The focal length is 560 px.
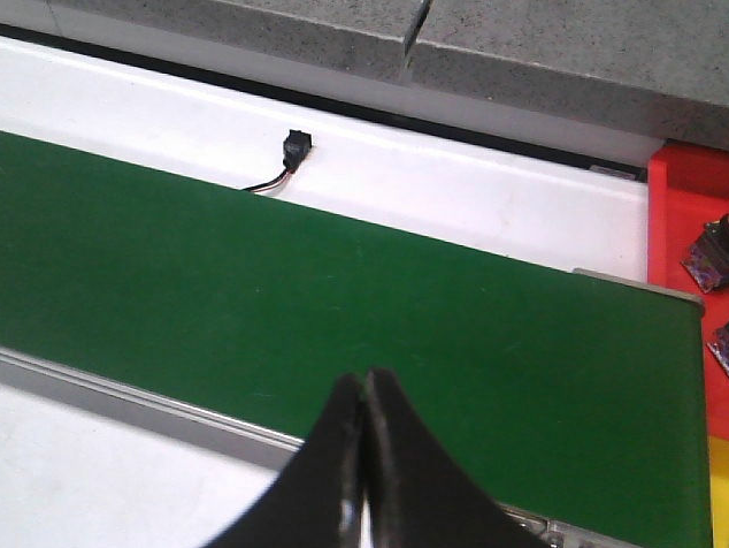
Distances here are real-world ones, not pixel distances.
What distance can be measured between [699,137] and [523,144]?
13.7cm

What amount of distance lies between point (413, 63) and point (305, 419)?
0.301m

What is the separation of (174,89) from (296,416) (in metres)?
0.389

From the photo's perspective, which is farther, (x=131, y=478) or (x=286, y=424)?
(x=131, y=478)

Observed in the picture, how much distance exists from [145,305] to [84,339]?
35mm

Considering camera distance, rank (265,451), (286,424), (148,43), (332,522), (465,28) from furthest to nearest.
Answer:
(148,43) > (465,28) > (265,451) > (286,424) > (332,522)

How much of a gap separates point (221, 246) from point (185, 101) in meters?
0.249

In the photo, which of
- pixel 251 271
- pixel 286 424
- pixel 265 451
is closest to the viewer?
pixel 286 424

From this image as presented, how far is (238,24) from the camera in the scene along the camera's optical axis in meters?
0.477

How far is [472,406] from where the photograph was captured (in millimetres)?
297

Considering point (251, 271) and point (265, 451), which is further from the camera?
point (251, 271)

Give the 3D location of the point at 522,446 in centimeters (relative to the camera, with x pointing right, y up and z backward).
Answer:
(7.9, -8.6, -28.5)

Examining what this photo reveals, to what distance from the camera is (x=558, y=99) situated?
43.8cm

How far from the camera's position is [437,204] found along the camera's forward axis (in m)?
0.465

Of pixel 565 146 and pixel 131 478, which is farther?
pixel 565 146

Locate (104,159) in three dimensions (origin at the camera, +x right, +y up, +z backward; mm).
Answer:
(-181, 79, -394)

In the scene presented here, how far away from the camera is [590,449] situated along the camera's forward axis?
0.933 feet

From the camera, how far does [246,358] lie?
309mm

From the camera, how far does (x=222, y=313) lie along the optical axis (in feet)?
1.065

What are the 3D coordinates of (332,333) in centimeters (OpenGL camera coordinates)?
(-1.8, -3.4, -31.9)

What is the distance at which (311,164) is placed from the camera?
1.611 feet

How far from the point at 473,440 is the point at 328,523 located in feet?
0.773

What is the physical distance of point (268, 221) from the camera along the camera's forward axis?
364mm
